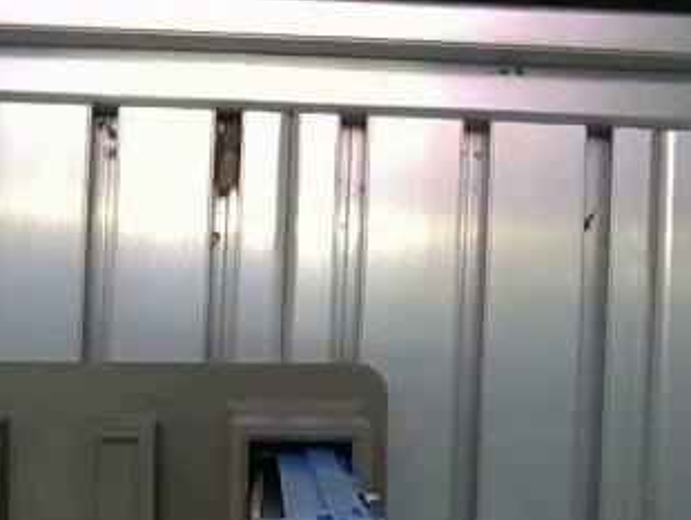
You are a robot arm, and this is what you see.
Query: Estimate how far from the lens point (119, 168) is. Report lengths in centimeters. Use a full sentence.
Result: Point (119, 168) appears at a camera distance of 28.2 centimeters.
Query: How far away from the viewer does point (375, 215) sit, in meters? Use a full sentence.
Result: Looking through the camera, point (375, 215) is about 0.288 meters away.
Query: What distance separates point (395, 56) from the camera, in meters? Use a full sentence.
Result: The camera is separated from point (395, 56) by 0.294 meters.
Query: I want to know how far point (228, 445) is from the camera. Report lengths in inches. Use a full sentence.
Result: Point (228, 445) appears at a camera distance of 10.5 inches.
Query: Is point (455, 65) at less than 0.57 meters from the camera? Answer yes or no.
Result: yes
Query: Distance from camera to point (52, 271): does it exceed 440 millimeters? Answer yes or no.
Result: no
